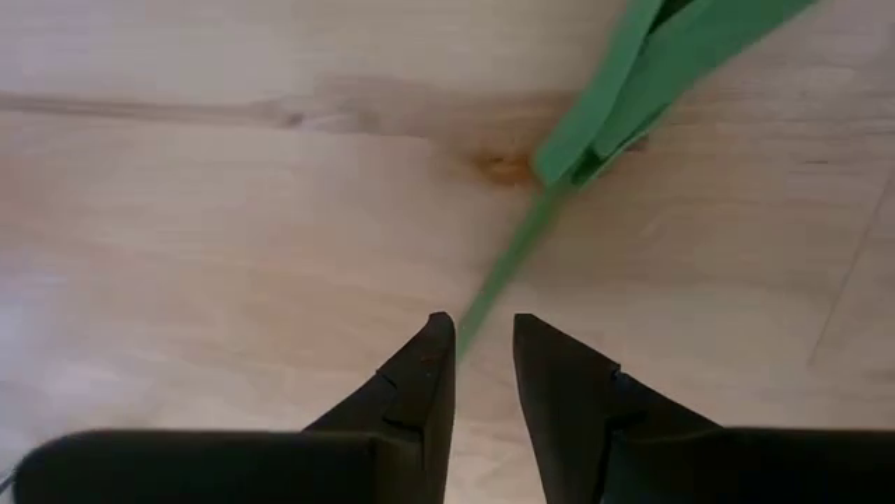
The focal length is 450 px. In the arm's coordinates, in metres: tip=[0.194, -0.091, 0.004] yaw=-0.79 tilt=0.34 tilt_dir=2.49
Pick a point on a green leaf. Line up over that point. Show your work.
Green leaf: at (657, 63)
Where the gripper would land: (511, 298)
Gap right in the picture ≈ 0.029 m
Gap up in the picture ≈ 0.060 m
Picture right, in the arm's axes = (cos(yaw), sin(yaw)) = (cos(-0.79), sin(-0.79)) = (0.704, -0.710)
Picture up, in the arm's axes = (-sin(yaw), cos(yaw)) = (0.710, 0.704)
Move = gap right × picture right + gap up × picture up = 0.029 × (0.704, -0.710) + 0.060 × (0.710, 0.704) = (0.063, 0.022) m
Target = tip + move = (0.194, -0.091) + (0.063, 0.022) = (0.257, -0.069) m
Length of the move = √(0.063² + 0.022²) = 0.067 m
Lined up before the move (within 0.02 m)? 0.067 ≥ 0.02, so no
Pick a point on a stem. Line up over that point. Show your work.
Stem: at (511, 252)
Where the gripper would land: (511, 298)
Gap right in the picture ≈ -0.001 m
Gap up in the picture ≈ 0.013 m
Picture right, in the arm's axes = (cos(yaw), sin(yaw)) = (cos(-0.79), sin(-0.79)) = (0.704, -0.710)
Picture up, in the arm's axes = (-sin(yaw), cos(yaw)) = (0.710, 0.704)
Move = gap right × picture right + gap up × picture up = -0.001 × (0.704, -0.710) + 0.013 × (0.710, 0.704) = (0.009, 0.010) m
Target = tip + move = (0.194, -0.091) + (0.009, 0.010) = (0.203, -0.081) m
Length of the move = √(0.009² + 0.010²) = 0.013 m
Lined up before the move (within 0.02 m)? 0.013 < 0.02, so yes
